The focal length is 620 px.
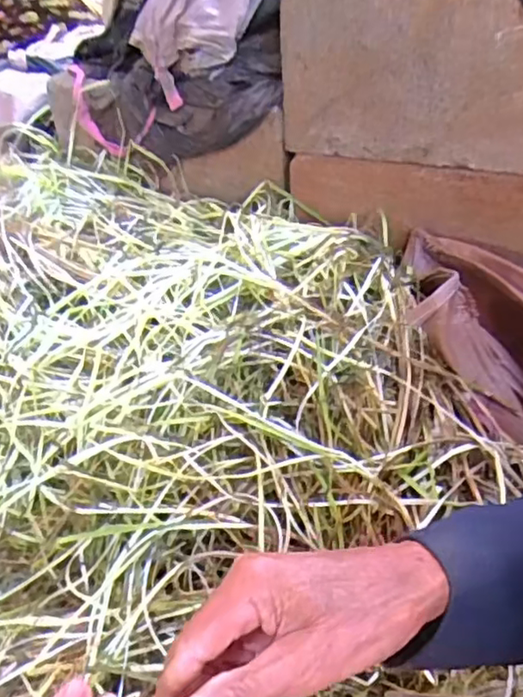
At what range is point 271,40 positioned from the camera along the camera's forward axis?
0.83 m

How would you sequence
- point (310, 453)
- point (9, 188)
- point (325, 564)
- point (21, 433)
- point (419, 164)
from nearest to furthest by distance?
1. point (325, 564)
2. point (310, 453)
3. point (21, 433)
4. point (419, 164)
5. point (9, 188)

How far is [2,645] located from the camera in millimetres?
565

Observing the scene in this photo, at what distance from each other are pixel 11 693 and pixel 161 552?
173mm

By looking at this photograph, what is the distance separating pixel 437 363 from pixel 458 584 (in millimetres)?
377

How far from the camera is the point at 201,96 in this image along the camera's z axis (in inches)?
32.56

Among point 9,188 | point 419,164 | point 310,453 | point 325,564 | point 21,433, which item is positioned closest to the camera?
point 325,564

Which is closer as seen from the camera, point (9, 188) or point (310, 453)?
point (310, 453)

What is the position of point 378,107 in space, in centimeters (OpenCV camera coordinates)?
(14.1, -28.9, 75.0)

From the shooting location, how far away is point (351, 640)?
0.26 m

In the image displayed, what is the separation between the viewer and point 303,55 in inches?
29.17

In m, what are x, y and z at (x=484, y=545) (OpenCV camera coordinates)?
(0.109, 0.097, 0.298)

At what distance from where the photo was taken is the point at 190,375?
0.63m

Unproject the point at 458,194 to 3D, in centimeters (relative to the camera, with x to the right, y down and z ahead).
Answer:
(24.3, -18.9, 76.3)

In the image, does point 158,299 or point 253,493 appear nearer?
point 253,493

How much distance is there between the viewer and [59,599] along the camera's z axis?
61.9 centimetres

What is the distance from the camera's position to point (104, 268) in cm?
77.5

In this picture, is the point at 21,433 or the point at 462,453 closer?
the point at 462,453

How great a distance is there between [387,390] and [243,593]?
40.0 cm

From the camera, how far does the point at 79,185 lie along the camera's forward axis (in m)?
0.90

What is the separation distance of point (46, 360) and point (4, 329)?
7.6 centimetres

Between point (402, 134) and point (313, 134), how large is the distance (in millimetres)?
115

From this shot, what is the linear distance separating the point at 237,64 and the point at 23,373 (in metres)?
0.48
